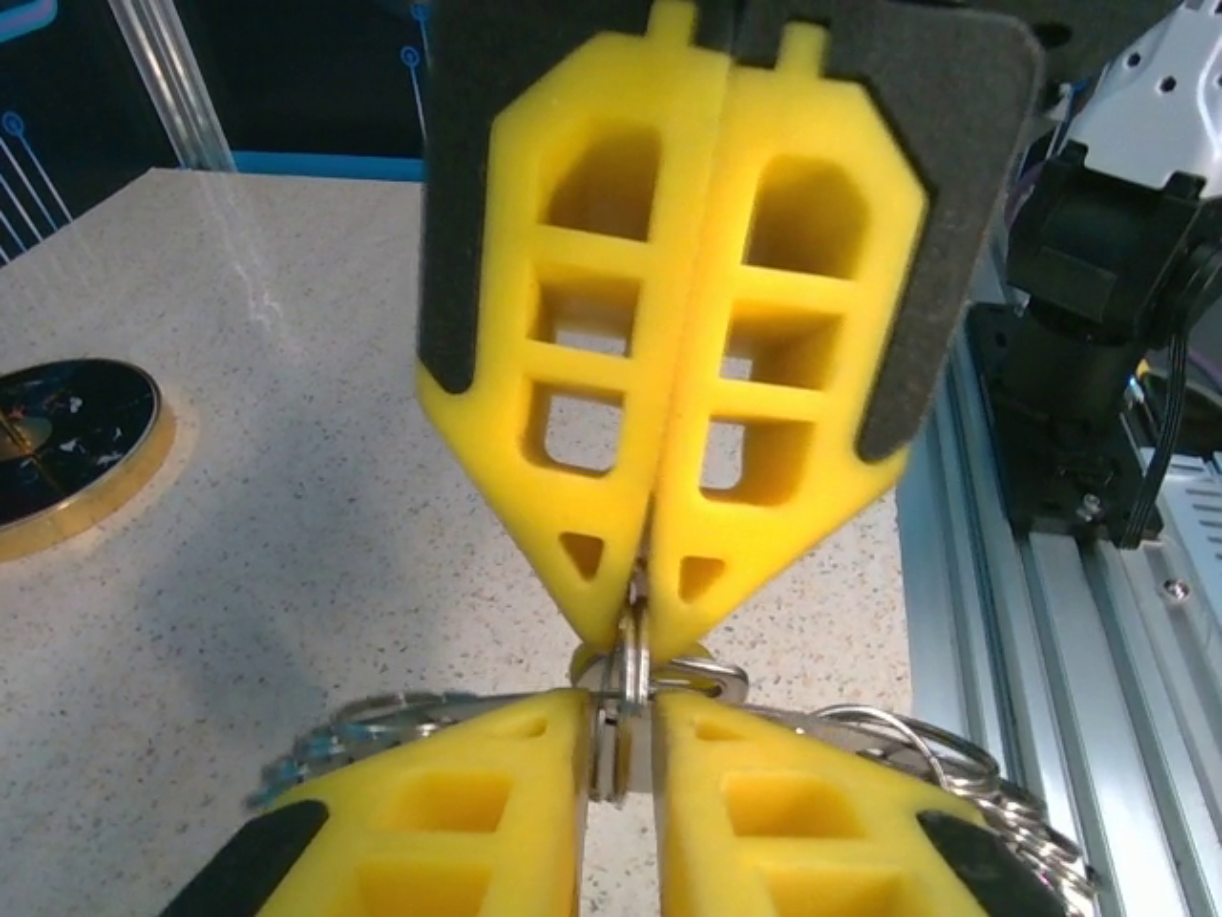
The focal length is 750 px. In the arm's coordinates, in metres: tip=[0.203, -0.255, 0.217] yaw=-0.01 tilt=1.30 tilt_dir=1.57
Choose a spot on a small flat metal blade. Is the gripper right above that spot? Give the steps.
Small flat metal blade: at (608, 742)
Spot straight below the gripper: (621, 730)
Gap right in the picture ≈ -0.001 m
Gap up in the picture ≈ -0.002 m
Picture right, in the arm's axes = (cos(yaw), sin(yaw)) = (cos(-0.01), sin(-0.01)) = (1.000, -0.010)
Picture up, in the arm's axes = (-sin(yaw), cos(yaw)) = (0.010, 1.000)
Move = gap right × picture right + gap up × picture up = -0.001 × (1.000, -0.010) + (-0.002) × (0.010, 1.000) = (-0.001, -0.002) m
New position = tip + move = (0.203, -0.255) + (-0.001, -0.002) = (0.202, -0.257) m
Distance to move = √((-0.001)² + (-0.002)²) = 0.002 m
Lined up (within 0.02 m)? 0.002 < 0.02, so yes
